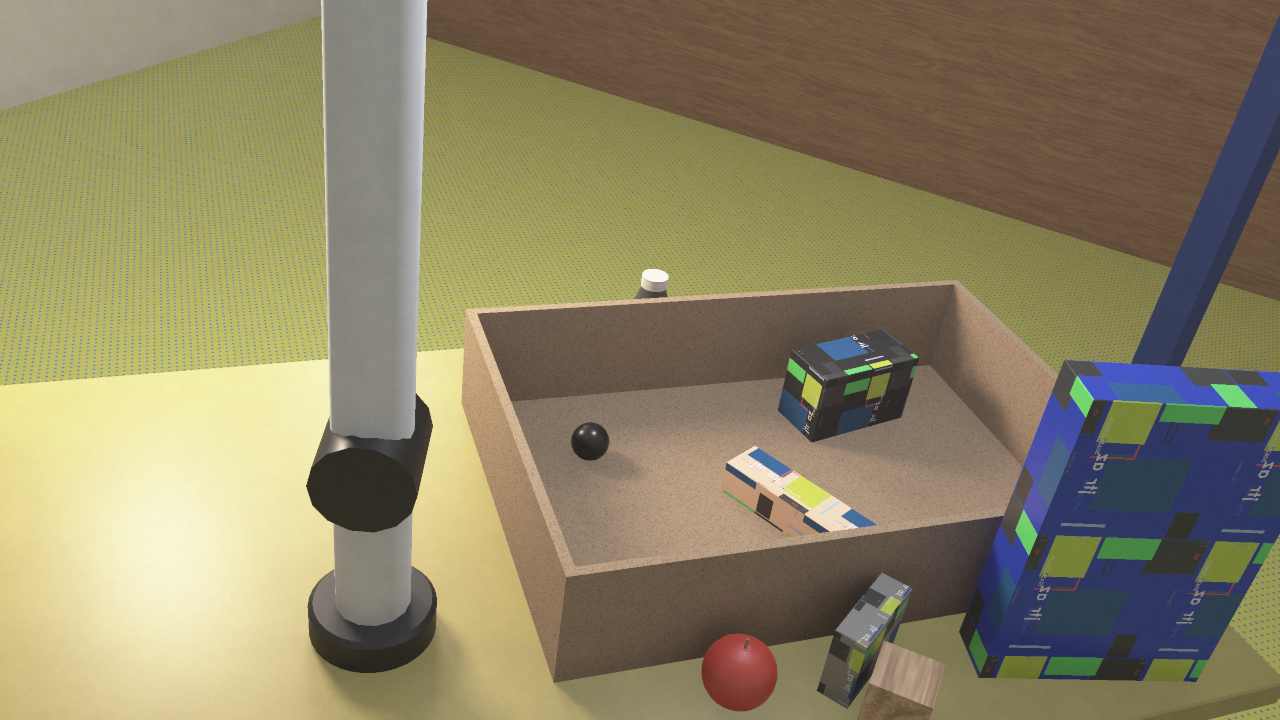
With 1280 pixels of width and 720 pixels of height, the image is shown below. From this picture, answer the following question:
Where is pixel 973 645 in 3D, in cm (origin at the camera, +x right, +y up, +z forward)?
(29.8, -25.5, 102.5)

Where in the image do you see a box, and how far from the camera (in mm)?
[863,639], 931 mm

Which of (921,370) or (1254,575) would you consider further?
(921,370)

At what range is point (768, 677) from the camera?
0.923 m

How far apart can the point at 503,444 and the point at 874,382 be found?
44.0cm

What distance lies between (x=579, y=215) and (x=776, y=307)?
8.239 feet

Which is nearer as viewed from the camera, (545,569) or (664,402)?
(545,569)

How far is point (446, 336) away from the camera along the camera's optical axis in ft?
10.040

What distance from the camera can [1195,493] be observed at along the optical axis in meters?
0.910

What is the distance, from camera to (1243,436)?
88.1cm

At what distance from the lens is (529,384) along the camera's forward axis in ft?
4.142

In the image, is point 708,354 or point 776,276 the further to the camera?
point 776,276

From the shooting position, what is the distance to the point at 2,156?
11.847ft

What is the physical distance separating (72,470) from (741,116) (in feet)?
12.131

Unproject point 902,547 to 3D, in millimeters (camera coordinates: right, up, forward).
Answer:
(227, -162, 995)

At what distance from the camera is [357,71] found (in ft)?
2.230

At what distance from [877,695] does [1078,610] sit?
19.6cm

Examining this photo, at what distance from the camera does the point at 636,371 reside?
1.300 meters
